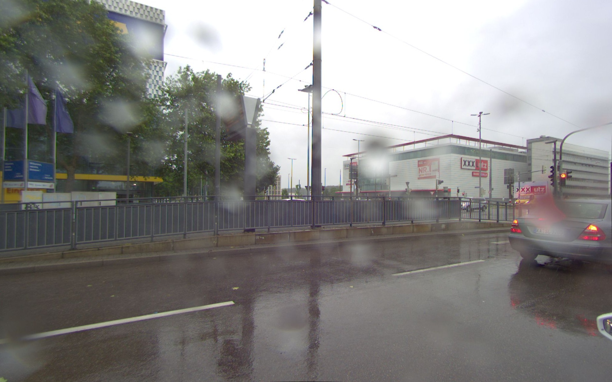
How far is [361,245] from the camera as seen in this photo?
32.0ft

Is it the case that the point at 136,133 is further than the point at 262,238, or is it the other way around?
the point at 136,133

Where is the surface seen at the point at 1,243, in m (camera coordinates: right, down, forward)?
(-5.67, 0.89, 5.80)

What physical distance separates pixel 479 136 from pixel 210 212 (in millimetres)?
51117

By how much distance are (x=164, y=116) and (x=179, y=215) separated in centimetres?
3471

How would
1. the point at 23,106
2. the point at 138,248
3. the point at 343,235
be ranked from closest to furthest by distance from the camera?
the point at 138,248, the point at 343,235, the point at 23,106

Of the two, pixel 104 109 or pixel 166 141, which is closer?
pixel 104 109

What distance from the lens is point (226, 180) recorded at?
37788 millimetres

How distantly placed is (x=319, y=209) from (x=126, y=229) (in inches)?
198

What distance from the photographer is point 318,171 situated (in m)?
9.86

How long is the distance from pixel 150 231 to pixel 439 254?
1022cm

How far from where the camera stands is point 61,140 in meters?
33.8

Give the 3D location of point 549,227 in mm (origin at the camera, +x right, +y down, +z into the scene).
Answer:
(4864, 654, 6338)

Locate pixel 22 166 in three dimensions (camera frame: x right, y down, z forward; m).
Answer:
(-22.17, -1.96, 24.31)

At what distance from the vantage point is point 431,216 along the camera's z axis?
12172 millimetres

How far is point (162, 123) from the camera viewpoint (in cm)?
3542

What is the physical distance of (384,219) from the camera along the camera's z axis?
10.8m

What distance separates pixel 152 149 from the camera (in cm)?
3155

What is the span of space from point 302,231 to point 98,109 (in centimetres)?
3349

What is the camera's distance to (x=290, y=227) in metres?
9.01

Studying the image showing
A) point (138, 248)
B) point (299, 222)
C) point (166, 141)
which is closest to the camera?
point (138, 248)

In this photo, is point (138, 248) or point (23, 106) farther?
point (23, 106)

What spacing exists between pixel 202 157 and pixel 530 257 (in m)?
35.7
